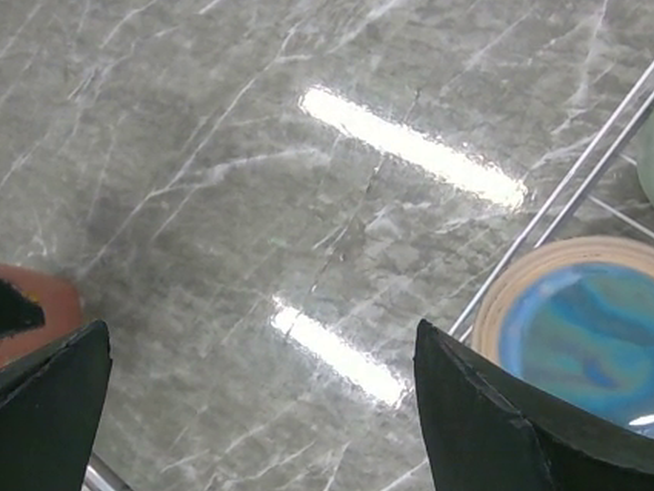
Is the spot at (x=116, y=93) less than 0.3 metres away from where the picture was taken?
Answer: no
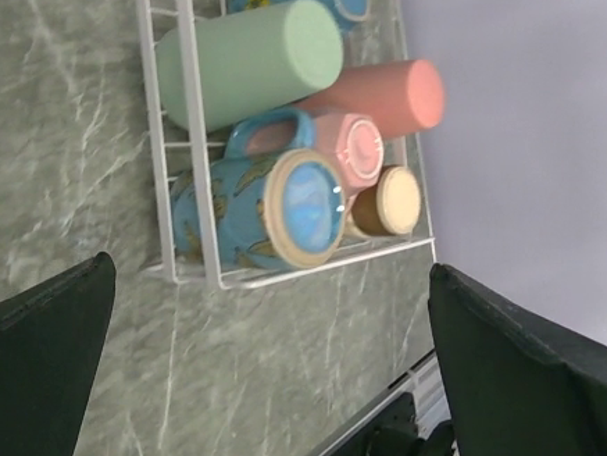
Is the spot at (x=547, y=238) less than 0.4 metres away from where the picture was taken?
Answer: no
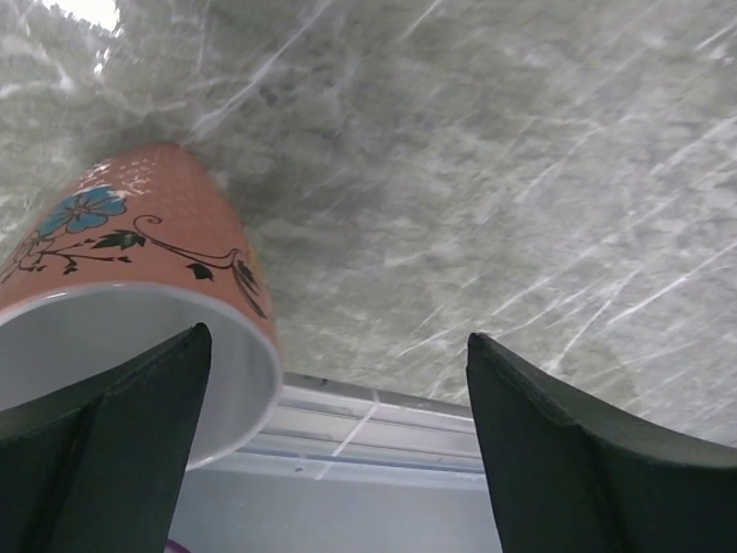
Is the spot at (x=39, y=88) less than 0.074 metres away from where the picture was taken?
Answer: no
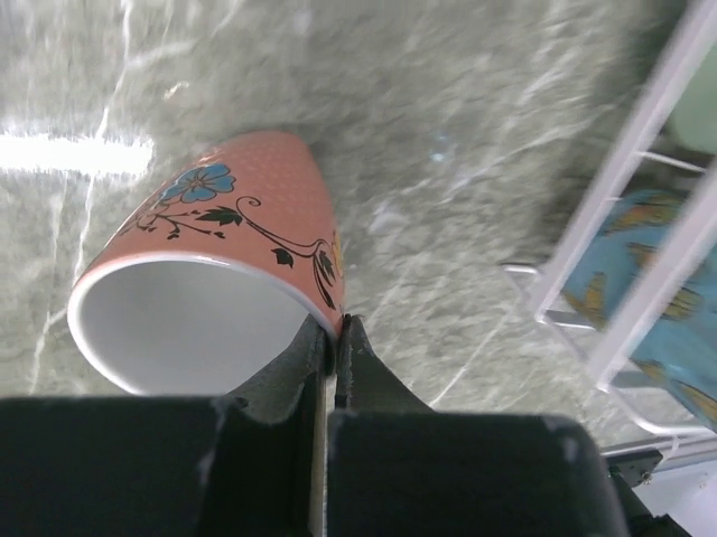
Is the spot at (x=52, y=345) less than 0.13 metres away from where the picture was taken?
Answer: no
